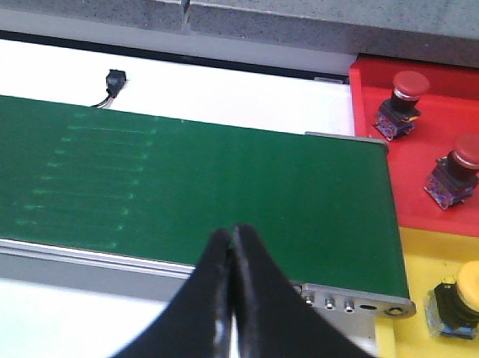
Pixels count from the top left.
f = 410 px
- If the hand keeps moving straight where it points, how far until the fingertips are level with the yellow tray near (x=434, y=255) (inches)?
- About 9.1in.
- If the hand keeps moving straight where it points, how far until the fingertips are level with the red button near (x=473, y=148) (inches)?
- About 10.4in.
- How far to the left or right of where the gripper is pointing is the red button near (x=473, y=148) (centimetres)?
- Right by 22.0cm.
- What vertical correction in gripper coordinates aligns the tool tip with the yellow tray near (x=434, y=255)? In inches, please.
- Down by 6.3in.
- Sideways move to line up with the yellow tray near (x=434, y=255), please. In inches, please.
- Right by 7.3in.
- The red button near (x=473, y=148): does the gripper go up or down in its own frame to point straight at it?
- Down.
